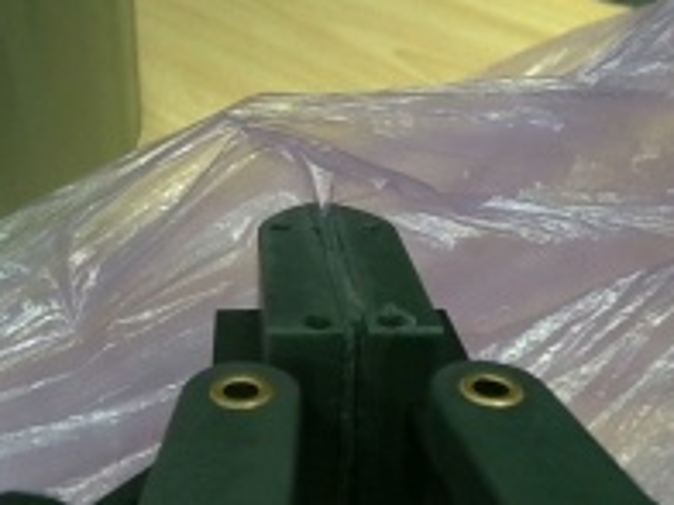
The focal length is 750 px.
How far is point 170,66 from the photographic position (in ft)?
0.831

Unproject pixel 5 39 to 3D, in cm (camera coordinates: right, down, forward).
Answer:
(-7.1, -4.5, 15.1)

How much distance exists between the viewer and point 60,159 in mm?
187

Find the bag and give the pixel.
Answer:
(631, 225)

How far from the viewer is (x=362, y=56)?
26.3cm

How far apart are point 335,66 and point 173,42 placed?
0.060 meters

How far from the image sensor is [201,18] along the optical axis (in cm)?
27.3

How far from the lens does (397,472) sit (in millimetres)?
82

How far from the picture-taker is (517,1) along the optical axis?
29.1 centimetres

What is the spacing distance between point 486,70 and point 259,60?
0.256ft

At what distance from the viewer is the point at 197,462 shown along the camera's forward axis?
0.060 m

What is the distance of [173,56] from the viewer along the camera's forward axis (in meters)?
0.257

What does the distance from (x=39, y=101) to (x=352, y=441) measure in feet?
0.415

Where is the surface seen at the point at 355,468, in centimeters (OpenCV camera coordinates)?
(0.2, 2.3, 8.2)
